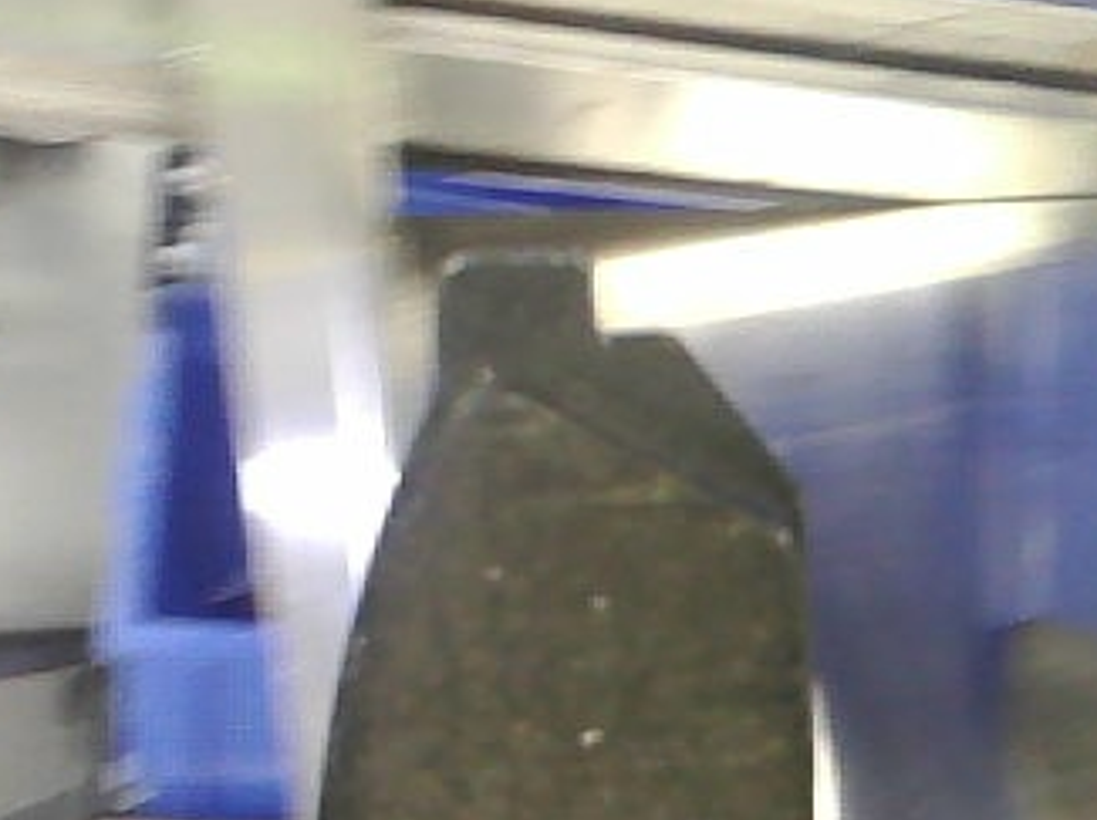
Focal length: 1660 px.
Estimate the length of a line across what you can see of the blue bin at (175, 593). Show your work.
Actual size ≈ 27.7 cm
Edges: (142, 379), (211, 819)
Apparent size = √((211 − 142)² + (819 − 379)²) = 445 px
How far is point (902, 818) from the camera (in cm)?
41.7
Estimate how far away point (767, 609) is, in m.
0.107
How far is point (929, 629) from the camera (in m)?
0.471
